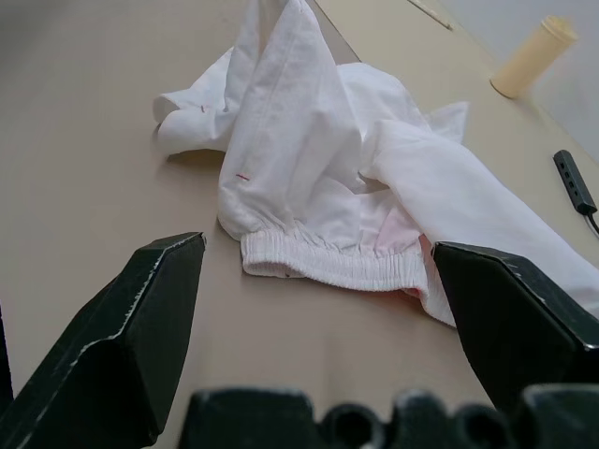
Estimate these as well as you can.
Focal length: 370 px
Which is further off, the spot at <354, 138> or the spot at <293, 108>? -> spot at <354, 138>
Which is further off, the spot at <156, 113> or the spot at <258, 173>? -> spot at <156, 113>
How far away from the viewer does the spot at <243, 223> sit? In meters, please. Round it. Leave out the unit. -> 0.20
camera to the spot at <385, 345> distance pls
In meters, please. Round it. Leave out the unit. -> 0.21
How far away does the spot at <271, 24> sit from the point where this was shot? In meters, please. Round it. Leave out the unit. -> 0.19
Calculate the distance from the spot at <271, 24> to the spot at <293, 108>. In meters, please. Round it. Leave out the unit. -> 0.04
